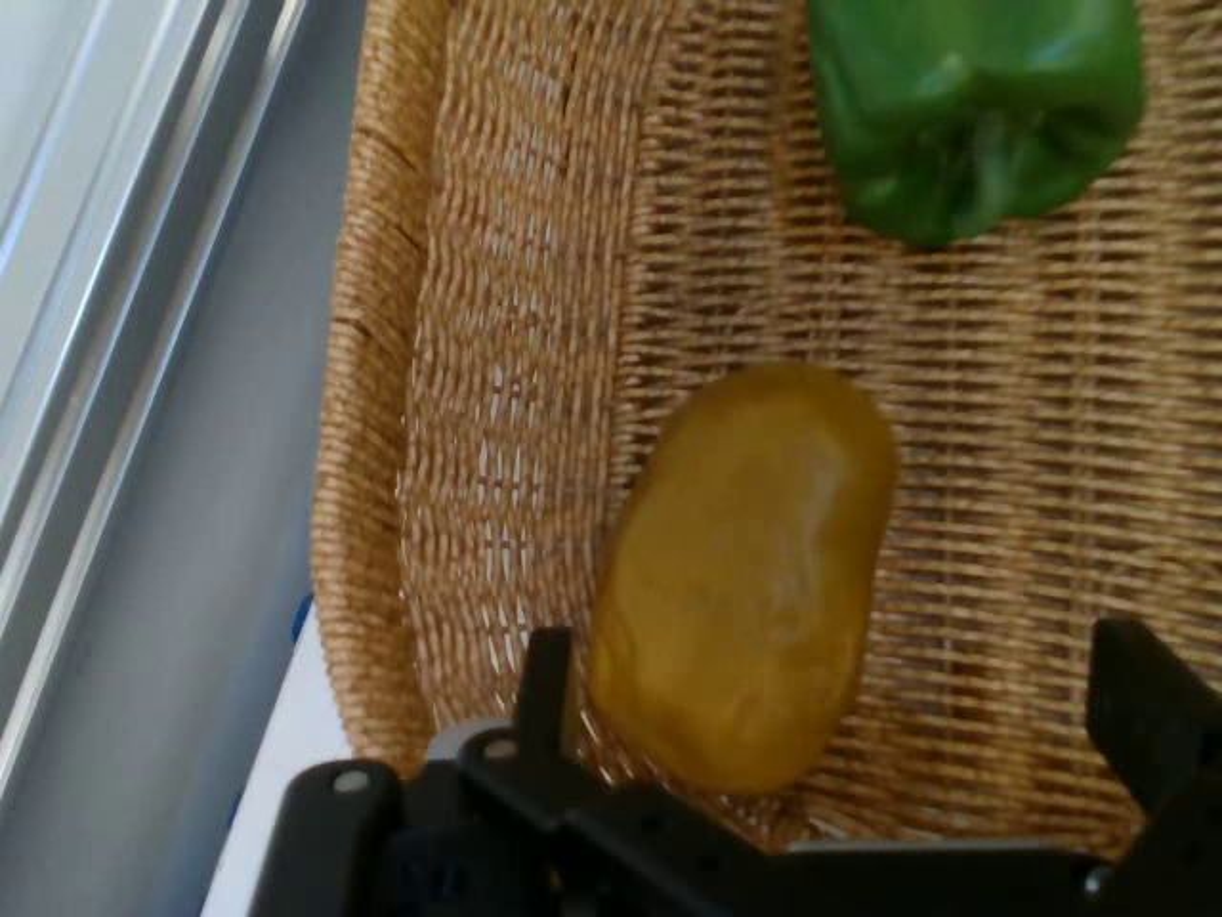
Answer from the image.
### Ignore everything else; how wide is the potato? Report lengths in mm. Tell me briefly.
55 millimetres wide.

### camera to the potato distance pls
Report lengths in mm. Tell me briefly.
Somewhere near 229 millimetres.

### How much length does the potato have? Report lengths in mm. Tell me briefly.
I'd say 91 millimetres.

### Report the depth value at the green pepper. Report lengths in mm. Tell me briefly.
I'd say 229 millimetres.

